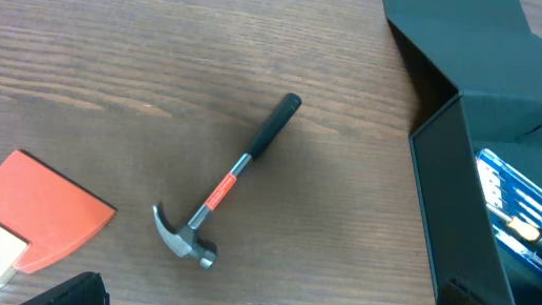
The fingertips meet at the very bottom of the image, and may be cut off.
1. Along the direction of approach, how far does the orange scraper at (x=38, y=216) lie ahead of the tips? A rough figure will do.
~0.15 meters
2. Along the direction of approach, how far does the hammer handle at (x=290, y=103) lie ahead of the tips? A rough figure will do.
~0.26 meters
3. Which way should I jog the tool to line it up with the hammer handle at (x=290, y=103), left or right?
right
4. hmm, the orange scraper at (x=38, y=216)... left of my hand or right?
left
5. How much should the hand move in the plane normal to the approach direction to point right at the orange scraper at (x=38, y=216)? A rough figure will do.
0.18 meters to the left, 0.07 meters down
